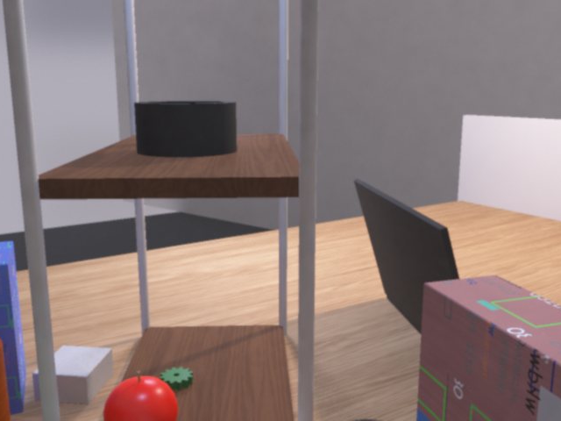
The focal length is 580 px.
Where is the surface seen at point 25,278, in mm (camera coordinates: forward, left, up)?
(1086, 477, -127)

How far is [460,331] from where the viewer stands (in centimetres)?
37.1

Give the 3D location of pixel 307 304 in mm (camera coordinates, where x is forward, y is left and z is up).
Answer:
(430, -20, -70)

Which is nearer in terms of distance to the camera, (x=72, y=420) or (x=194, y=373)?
(x=72, y=420)

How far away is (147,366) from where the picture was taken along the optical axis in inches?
28.17

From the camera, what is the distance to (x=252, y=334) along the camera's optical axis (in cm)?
80.6

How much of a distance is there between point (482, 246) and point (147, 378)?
95.0 cm

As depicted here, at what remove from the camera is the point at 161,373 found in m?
0.68

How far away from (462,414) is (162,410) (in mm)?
281

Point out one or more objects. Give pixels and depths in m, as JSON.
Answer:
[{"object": "gear", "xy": [177, 378], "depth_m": 0.665}]

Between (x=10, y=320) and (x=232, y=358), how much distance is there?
0.27 m

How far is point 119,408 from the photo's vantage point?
527mm

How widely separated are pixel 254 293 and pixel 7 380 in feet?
1.50

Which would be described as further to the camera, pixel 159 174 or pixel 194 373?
pixel 194 373

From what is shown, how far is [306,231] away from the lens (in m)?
0.42

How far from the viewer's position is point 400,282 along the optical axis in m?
0.86

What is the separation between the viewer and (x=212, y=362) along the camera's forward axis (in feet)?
2.38
